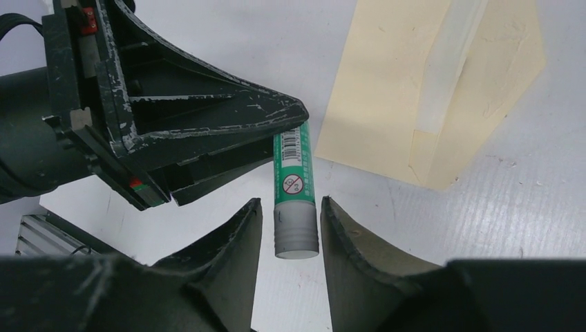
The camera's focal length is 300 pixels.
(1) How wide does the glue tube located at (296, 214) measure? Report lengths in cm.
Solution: 1.8 centimetres
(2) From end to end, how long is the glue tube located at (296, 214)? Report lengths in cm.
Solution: 6.2 centimetres
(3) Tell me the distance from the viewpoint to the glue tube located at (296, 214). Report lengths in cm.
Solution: 13.1 centimetres
